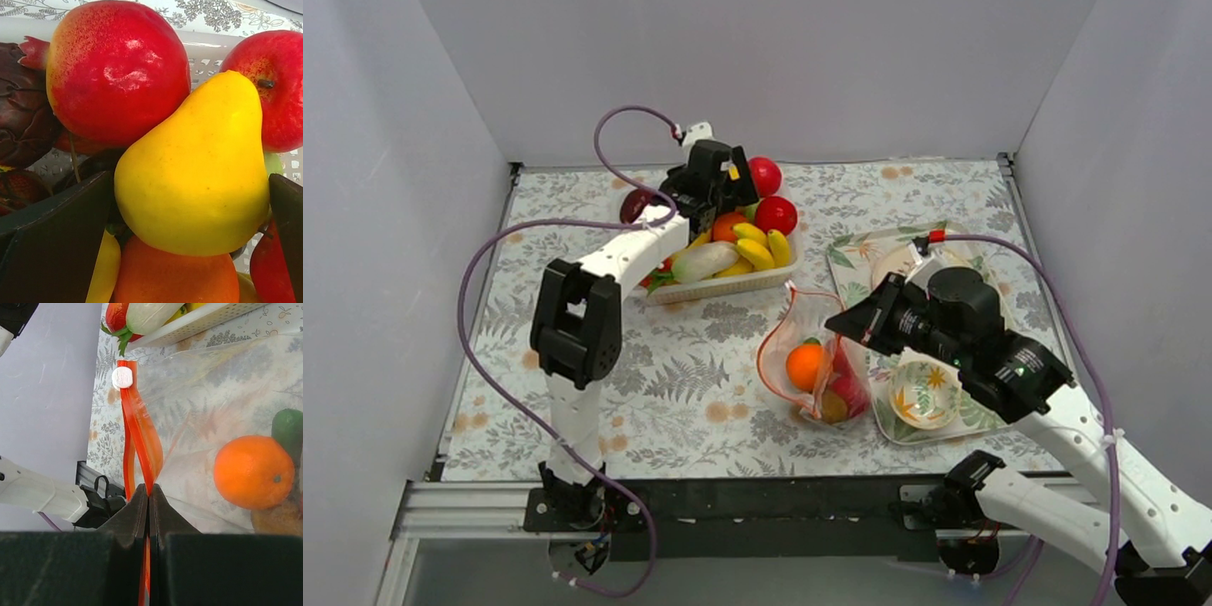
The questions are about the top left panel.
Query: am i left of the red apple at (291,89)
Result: yes
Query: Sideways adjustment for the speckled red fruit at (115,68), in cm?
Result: 3.2 cm to the left
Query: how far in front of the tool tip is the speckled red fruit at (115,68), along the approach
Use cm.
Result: 2.1 cm
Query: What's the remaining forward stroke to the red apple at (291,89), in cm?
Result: 4.3 cm
